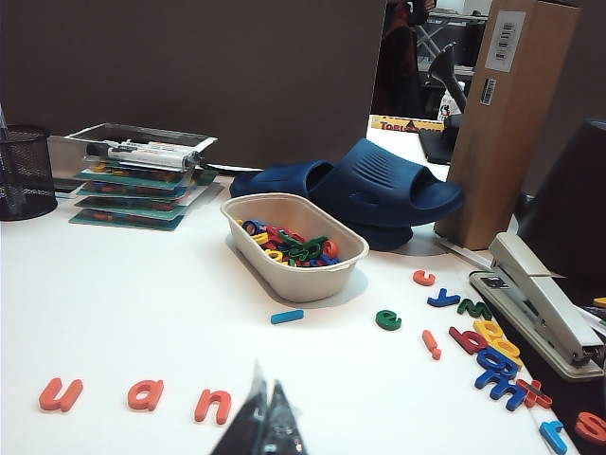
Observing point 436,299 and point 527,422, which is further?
point 436,299

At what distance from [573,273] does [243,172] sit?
1.504ft

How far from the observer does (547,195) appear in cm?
54.1

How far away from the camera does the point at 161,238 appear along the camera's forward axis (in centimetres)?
51.7

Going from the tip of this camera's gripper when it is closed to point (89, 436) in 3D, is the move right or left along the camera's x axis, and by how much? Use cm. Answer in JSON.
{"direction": "left", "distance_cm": 12.8}

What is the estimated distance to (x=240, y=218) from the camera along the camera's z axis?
1.724ft

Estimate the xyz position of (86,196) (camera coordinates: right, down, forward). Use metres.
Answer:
(-0.309, -0.041, 0.602)

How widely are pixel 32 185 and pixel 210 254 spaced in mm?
243

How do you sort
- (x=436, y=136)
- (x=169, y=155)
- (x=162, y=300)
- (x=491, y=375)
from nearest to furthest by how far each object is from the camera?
(x=491, y=375) → (x=162, y=300) → (x=169, y=155) → (x=436, y=136)

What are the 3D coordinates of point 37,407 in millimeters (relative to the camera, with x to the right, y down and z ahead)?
(-181, 121, 287)

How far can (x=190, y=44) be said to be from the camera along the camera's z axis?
0.632 m

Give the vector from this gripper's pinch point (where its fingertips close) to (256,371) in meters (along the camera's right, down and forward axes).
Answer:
(-0.032, 0.075, 0.240)

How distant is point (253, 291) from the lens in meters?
0.433

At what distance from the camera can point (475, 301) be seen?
45.5cm

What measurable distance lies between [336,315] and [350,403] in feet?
0.342

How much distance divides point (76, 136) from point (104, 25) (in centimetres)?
17.7

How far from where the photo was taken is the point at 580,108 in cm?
64.8

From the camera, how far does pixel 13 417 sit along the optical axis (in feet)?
0.910

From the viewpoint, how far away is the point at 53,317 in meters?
0.371

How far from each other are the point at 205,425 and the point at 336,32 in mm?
540

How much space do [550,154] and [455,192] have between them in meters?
0.267

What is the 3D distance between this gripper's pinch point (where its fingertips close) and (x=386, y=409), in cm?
24.6

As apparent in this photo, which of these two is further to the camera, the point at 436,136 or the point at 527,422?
the point at 436,136

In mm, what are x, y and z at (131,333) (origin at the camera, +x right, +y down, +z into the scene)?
(-148, 89, 361)

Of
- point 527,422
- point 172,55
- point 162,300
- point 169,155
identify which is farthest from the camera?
point 172,55

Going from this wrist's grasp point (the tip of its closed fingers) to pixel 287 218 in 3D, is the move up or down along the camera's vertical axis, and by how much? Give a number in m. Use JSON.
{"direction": "up", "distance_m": 0.047}
